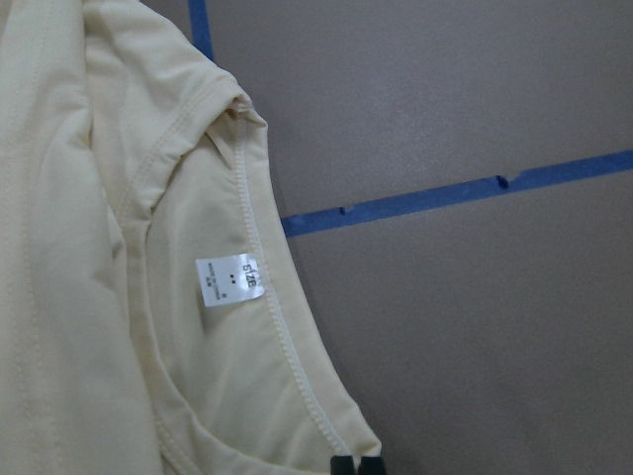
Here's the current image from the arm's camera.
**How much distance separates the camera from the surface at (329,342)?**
~7.1 inches.

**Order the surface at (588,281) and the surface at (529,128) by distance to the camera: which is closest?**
The surface at (588,281).

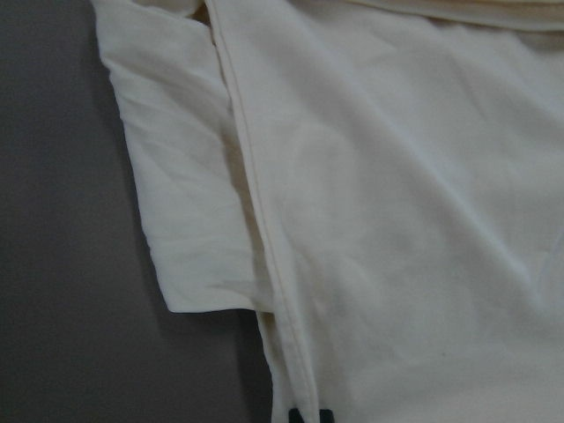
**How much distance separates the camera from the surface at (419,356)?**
~6.6 inches.

